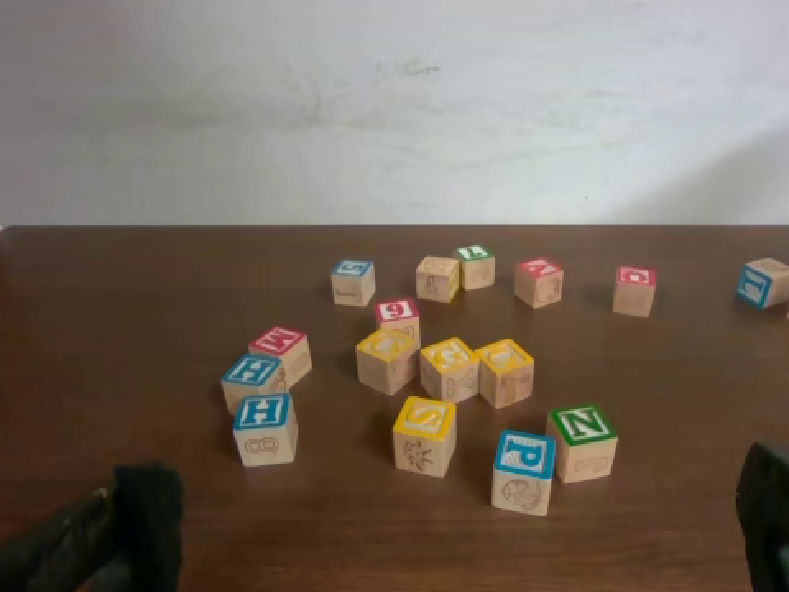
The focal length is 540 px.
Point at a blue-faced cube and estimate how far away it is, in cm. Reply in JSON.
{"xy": [265, 418], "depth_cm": 30.7}
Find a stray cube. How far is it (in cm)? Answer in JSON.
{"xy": [525, 466], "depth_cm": 27.7}
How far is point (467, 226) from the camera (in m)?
0.628
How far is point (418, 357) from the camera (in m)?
0.378
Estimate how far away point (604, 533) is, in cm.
27.5
